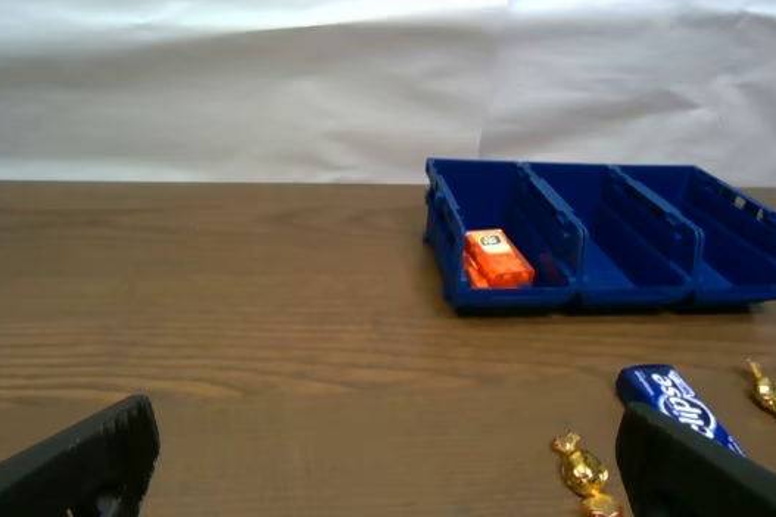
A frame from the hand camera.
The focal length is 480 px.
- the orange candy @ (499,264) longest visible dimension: 6.2 cm
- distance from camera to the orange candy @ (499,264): 38.9 cm
